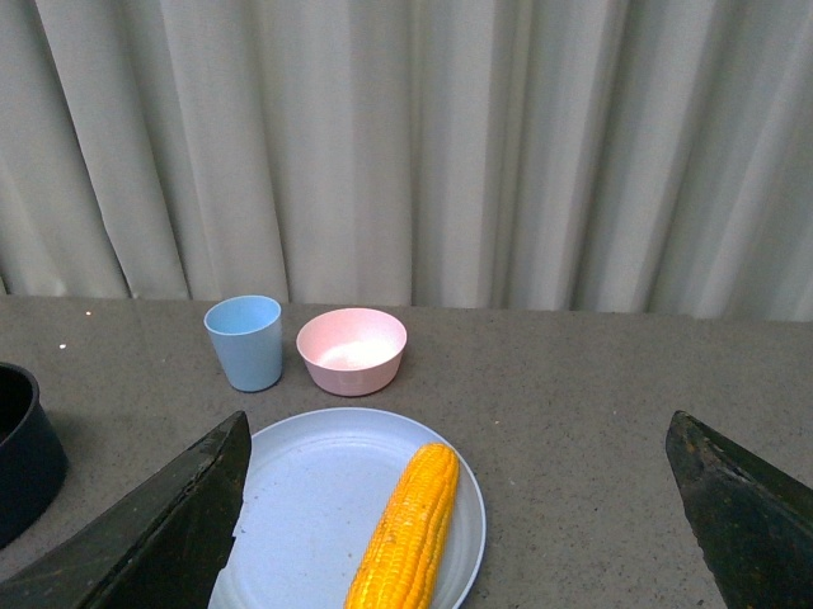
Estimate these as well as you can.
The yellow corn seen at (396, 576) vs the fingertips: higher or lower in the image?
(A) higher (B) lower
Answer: B
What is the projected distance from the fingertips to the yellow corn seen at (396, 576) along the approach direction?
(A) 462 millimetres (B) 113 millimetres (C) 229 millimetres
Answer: B
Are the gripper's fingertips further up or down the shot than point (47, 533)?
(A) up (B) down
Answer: A
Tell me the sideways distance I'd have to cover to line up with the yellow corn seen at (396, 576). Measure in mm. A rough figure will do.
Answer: 15 millimetres to the left
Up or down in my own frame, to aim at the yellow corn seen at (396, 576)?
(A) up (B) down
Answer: B
